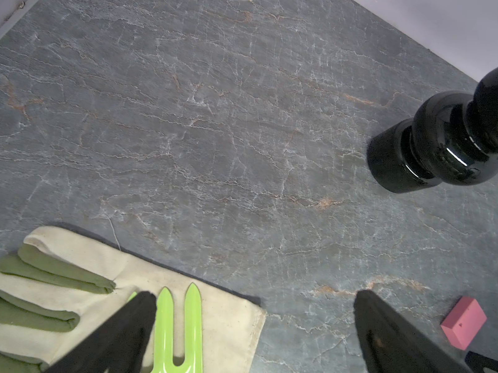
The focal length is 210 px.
The gripper's vertical error to the pink block, expressed in its own frame, is 7.3 inches down.
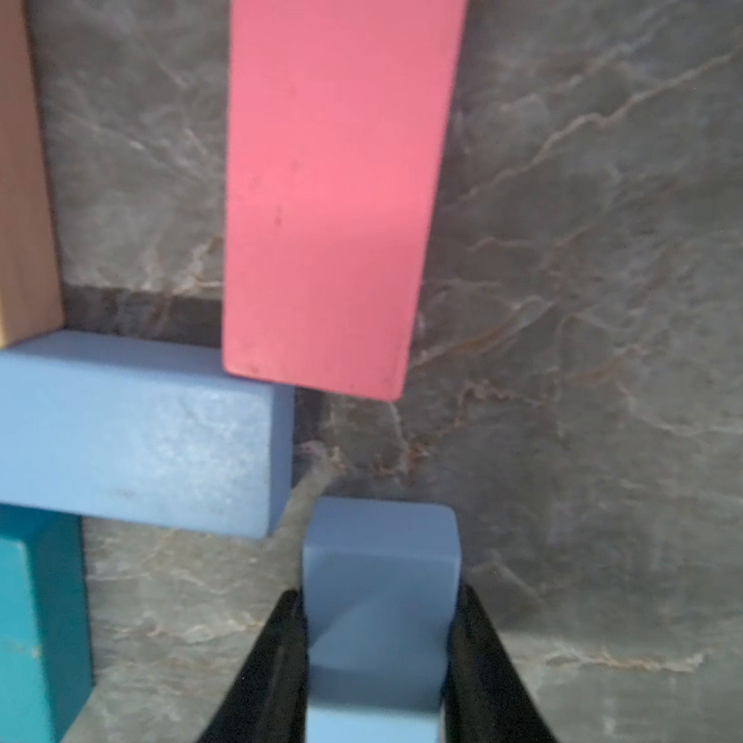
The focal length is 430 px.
The gripper's vertical error to the pink block seen at [342, 70], expressed in its own frame, is 3.8 inches up.
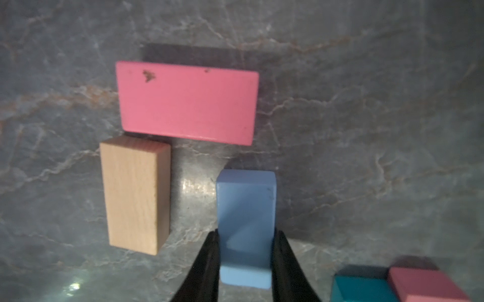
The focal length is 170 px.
The gripper's vertical error to the light blue block seen at [246, 188], expressed in its own frame, is 1.4 inches up.
